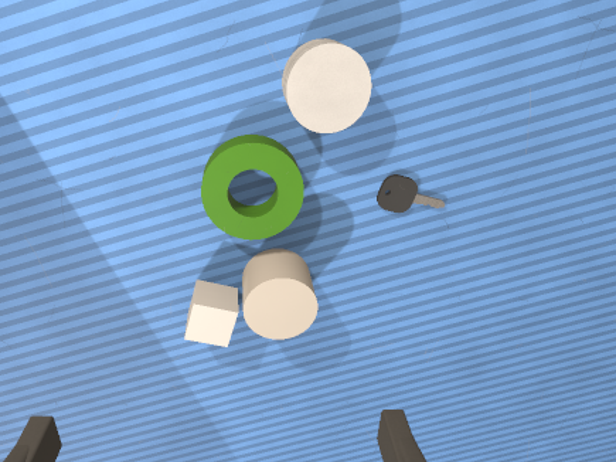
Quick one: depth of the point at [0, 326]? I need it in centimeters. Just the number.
33.5

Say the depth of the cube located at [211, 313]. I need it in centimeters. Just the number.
31.8

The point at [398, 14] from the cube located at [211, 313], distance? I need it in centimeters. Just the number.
21.7

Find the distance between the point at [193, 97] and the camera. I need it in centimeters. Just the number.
28.6

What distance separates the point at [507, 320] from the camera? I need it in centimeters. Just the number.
39.8

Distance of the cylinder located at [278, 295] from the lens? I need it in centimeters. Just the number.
30.8

